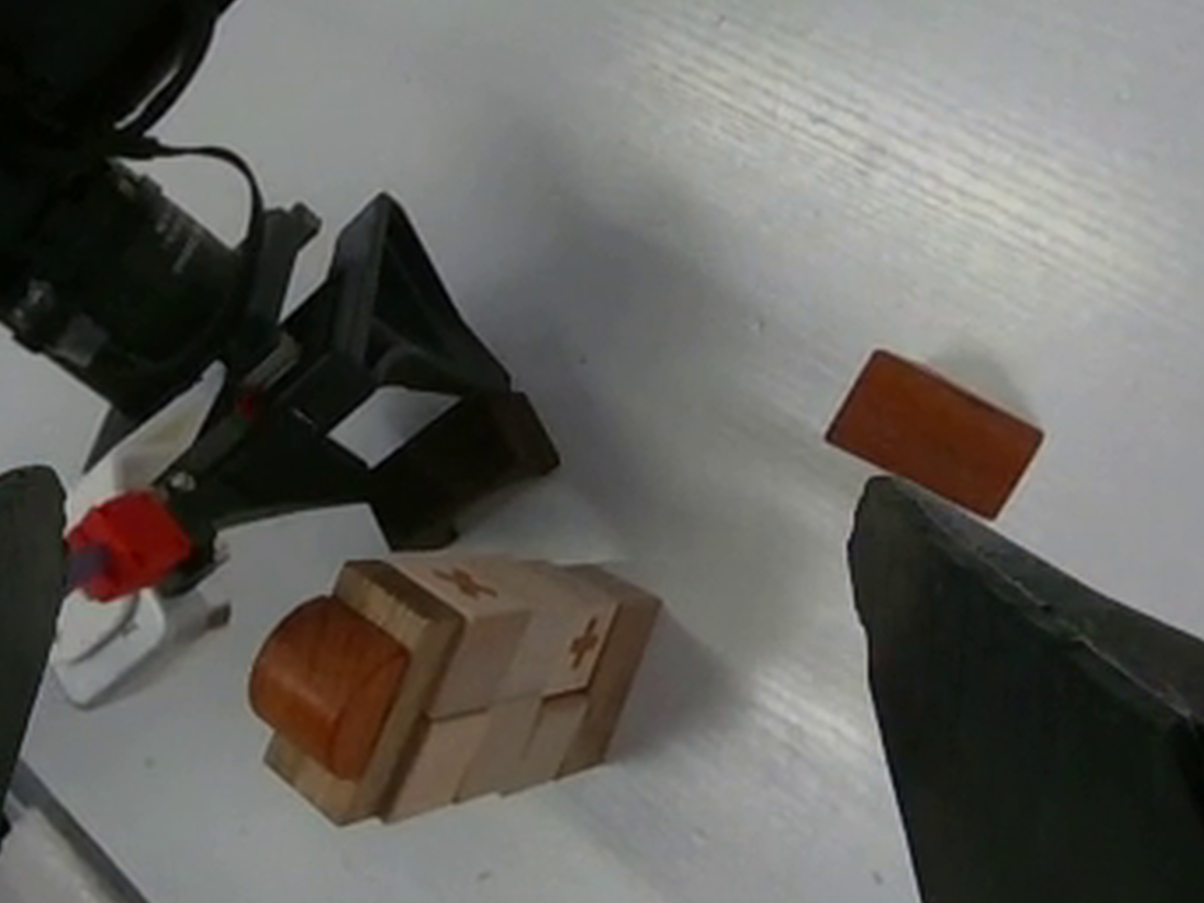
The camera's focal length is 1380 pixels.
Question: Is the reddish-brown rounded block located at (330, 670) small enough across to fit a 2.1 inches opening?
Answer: Yep.

